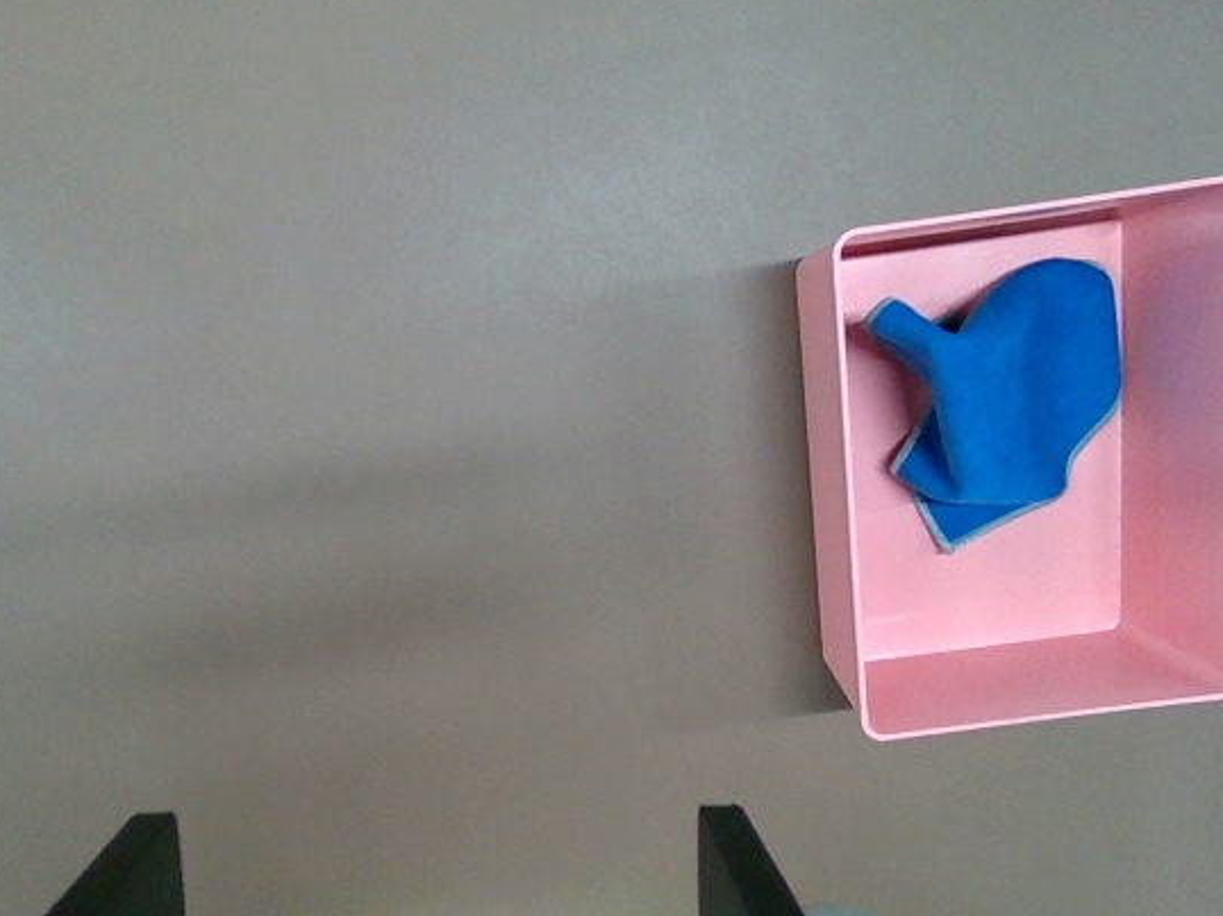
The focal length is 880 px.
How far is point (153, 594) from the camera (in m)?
0.658
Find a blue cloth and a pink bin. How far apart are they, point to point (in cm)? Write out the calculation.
Blue cloth: pixel (1024, 378), depth ~ 58.7 cm
Pink bin: pixel (1083, 610), depth ~ 64.5 cm
Difference in the image plane ~ 18.2 cm
Depth difference = 64.5 - 58.7 = 5.8 cm
Distance = sqrt(difference in the image plane**2 + depth difference**2) = sqrt(18.2**2 + 5.8**2) = 19.1 cm
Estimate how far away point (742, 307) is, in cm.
60.8
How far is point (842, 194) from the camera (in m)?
0.591
